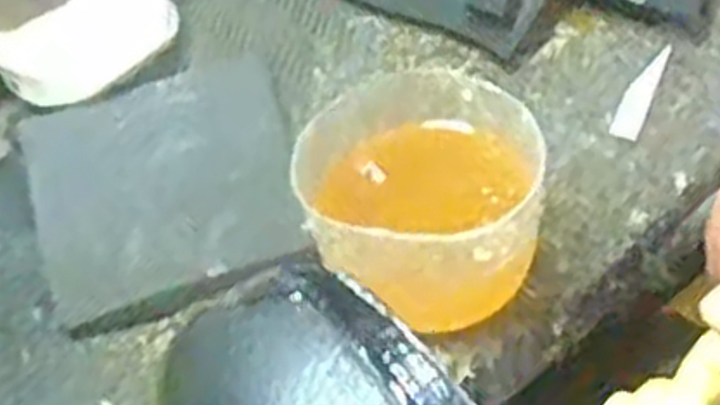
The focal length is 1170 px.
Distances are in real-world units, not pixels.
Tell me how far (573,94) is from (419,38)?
0.086 m

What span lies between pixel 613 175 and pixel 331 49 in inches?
6.30

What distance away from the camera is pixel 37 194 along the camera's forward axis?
1.872ft

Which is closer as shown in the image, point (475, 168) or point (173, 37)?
point (475, 168)

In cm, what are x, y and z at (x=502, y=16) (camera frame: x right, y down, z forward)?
(6.7, -8.8, 54.9)

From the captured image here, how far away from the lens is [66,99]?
1.937 feet

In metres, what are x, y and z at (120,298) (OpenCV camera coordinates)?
(-0.105, 0.043, 0.538)

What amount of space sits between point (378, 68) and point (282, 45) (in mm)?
51

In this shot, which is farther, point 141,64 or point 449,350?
point 141,64

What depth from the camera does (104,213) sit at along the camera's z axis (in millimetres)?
557

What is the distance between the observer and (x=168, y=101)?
0.570 m

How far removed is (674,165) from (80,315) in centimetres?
27.6

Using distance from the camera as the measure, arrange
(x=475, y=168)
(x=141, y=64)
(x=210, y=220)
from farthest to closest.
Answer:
(x=141, y=64) → (x=210, y=220) → (x=475, y=168)

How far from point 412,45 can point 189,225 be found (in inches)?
5.66

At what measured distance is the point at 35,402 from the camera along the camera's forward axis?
0.528 m

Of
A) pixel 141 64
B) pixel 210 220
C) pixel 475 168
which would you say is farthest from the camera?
pixel 141 64

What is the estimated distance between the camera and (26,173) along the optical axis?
1.890 ft

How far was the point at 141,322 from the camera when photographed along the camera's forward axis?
1.746 ft

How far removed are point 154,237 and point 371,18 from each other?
0.157 meters

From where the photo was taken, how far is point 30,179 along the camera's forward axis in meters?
0.575

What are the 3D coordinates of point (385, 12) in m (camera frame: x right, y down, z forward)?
(0.013, -0.096, 0.603)

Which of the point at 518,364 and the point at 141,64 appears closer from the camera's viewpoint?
the point at 518,364

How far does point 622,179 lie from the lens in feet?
1.725
